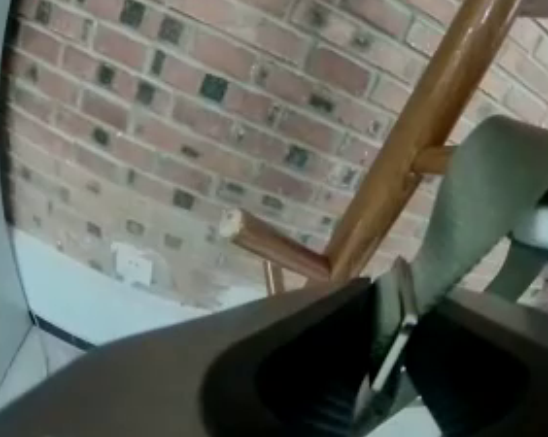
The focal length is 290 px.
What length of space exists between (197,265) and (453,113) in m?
0.665

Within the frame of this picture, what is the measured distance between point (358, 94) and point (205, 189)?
1.113 ft

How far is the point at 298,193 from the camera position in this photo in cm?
57.2

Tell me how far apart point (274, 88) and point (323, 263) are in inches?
13.81

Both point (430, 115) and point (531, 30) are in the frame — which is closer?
point (430, 115)

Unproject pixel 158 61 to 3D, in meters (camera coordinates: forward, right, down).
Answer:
(0.458, -0.206, -0.243)

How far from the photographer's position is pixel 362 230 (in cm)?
18.1

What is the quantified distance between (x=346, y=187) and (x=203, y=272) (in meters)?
0.393

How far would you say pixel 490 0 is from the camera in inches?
3.60

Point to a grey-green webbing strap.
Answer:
(492, 191)

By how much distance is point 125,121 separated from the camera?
1.739ft

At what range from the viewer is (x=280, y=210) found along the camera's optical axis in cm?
60.0

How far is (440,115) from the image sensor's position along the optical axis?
13.1 cm

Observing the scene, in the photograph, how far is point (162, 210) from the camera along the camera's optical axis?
635 millimetres

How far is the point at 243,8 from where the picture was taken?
391mm

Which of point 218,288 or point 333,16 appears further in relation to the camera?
point 218,288

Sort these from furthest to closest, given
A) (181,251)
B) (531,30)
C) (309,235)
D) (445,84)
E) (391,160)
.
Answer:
(181,251) → (309,235) → (531,30) → (391,160) → (445,84)

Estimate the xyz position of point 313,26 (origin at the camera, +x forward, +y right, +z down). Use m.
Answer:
(0.390, 0.044, -0.292)
